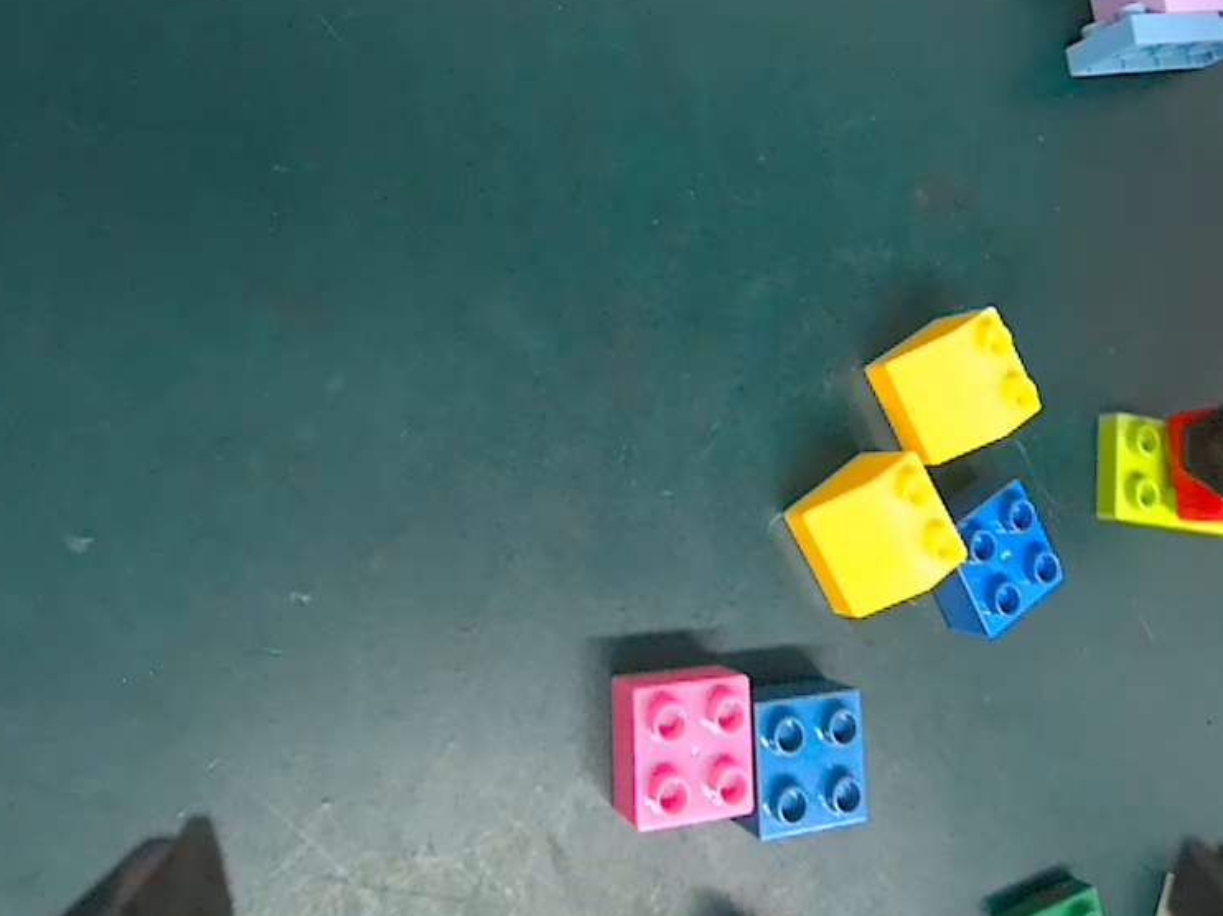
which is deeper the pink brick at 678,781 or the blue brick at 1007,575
blue brick
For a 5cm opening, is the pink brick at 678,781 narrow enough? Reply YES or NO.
YES
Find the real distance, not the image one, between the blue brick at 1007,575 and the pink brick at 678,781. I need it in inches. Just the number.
4.3
